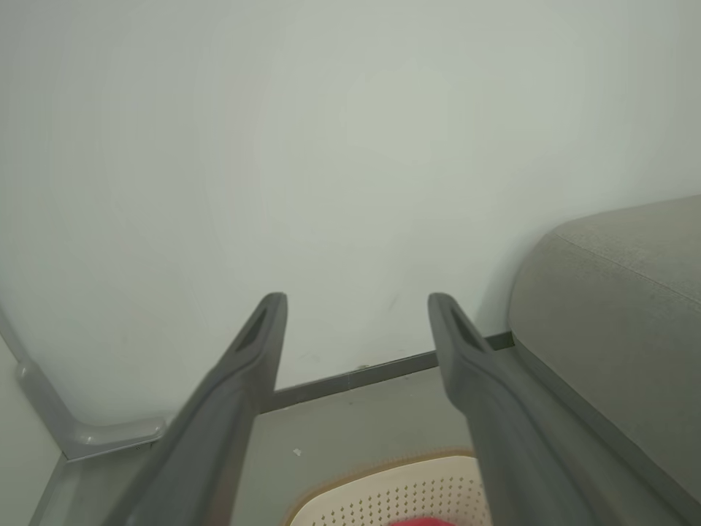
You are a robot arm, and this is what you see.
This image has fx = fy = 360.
- distance camera to the seat at (664, 329): 42.2 cm
- the point at (320, 47) depth from viewpoint: 47.0 cm
- sensor-to-point at (336, 165) distance: 54.7 cm
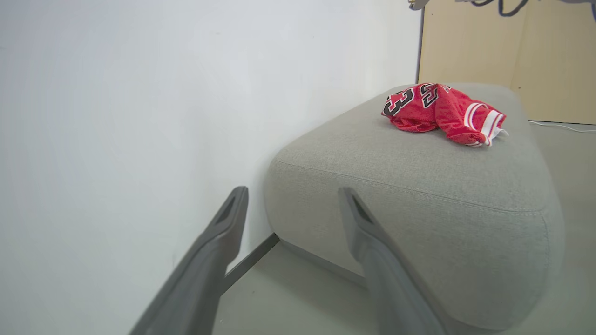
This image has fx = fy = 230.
- distance camera to the white wall at (116, 116): 35.8 cm
- the seat at (409, 186) depth from viewpoint: 36.8 cm
- sensor-to-point at (502, 239) distance: 29.8 cm
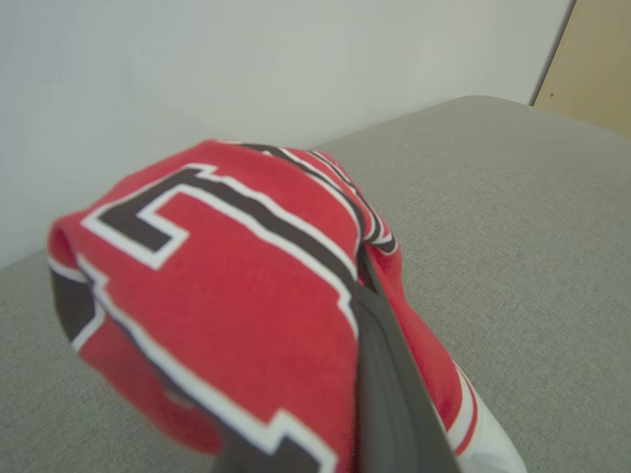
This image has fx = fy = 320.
- distance camera to the point at (548, 201): 31.4 cm
- the point at (35, 406) depth from viewpoint: 15.5 cm
- sensor-to-point at (10, 188) distance: 31.2 cm
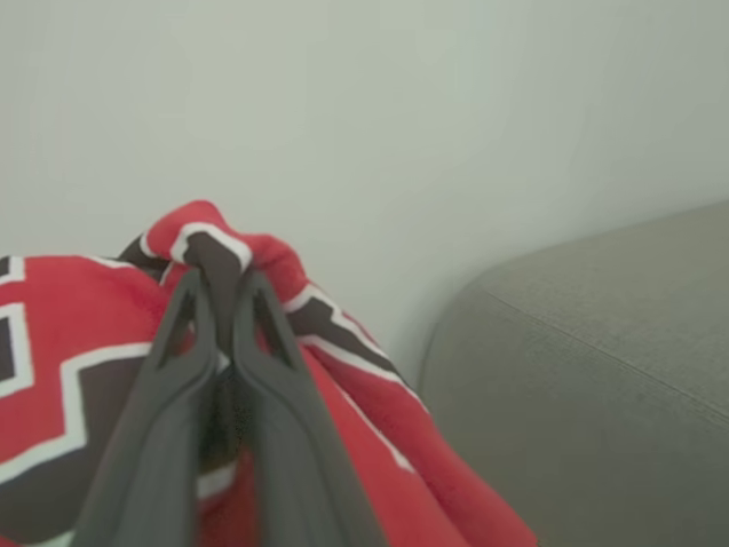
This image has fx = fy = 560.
- distance camera to the point at (703, 546): 49.1 cm
- the point at (104, 70) depth from viewpoint: 43.4 cm
- sensor-to-point at (575, 332) distance: 58.2 cm
